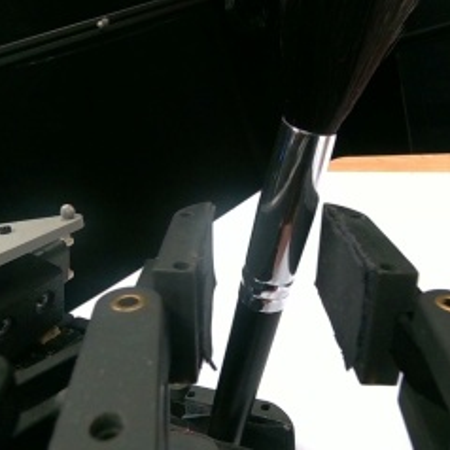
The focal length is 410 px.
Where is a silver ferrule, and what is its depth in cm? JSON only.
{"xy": [303, 148], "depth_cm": 8.6}
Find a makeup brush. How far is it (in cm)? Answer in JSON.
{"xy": [339, 29], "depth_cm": 7.1}
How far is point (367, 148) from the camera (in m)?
1.50
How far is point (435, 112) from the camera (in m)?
1.41
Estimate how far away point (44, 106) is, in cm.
100.3
